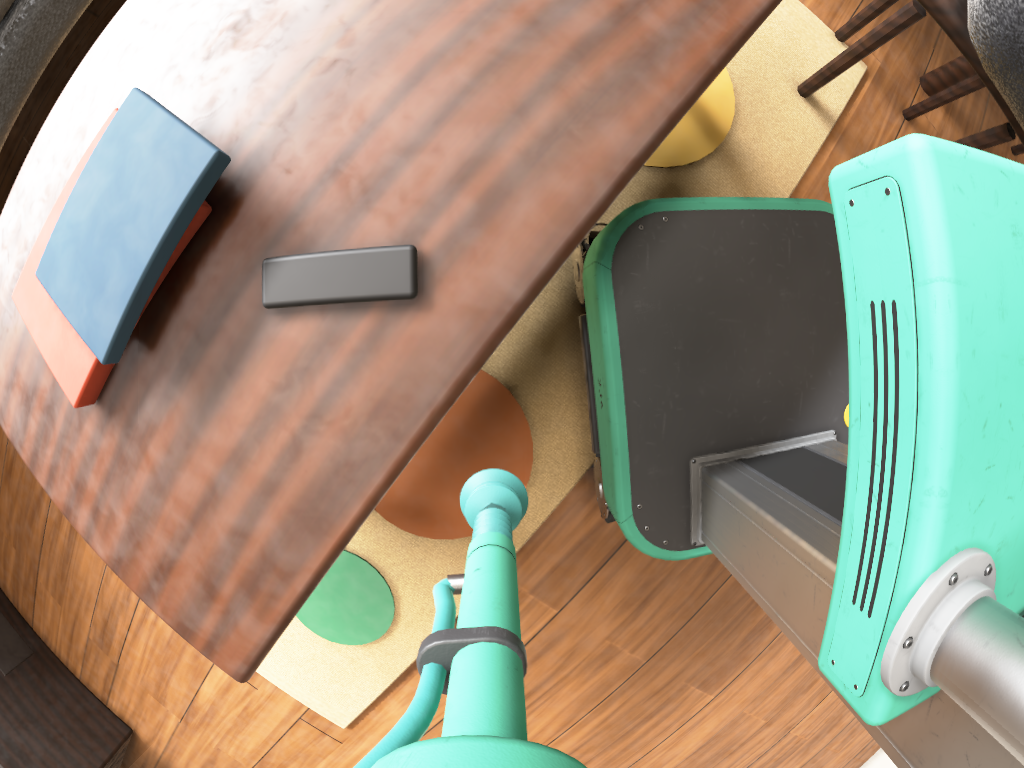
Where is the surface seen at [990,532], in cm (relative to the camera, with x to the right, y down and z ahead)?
(25.4, 7.9, 15.2)

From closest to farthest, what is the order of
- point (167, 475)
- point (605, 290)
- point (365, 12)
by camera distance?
1. point (365, 12)
2. point (167, 475)
3. point (605, 290)

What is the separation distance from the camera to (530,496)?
0.91 metres

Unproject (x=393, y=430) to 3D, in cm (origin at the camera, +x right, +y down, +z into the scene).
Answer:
(-9.9, 3.9, 39.0)

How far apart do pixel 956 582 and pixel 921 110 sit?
51.66 inches

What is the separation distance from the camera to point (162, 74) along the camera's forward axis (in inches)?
13.44

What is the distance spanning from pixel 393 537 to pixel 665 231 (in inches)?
29.72

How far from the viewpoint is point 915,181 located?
140 mm

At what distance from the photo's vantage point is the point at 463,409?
879 mm

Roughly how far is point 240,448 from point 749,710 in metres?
1.42

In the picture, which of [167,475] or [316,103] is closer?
[316,103]

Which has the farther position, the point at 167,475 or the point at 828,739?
the point at 828,739

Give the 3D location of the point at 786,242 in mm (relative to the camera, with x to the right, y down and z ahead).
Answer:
(413, -213, 614)

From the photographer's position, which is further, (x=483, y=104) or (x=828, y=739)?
(x=828, y=739)

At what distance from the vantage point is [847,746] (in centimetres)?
107.2

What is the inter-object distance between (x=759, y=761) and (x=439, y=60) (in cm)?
187.7

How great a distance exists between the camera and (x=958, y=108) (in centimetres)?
81.7

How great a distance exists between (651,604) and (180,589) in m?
0.92

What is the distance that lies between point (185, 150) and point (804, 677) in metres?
1.68

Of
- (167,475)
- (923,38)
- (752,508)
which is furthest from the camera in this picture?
(923,38)

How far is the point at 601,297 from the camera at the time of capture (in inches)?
24.58

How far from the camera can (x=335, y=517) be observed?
399 millimetres

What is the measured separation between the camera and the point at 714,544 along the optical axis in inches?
23.54
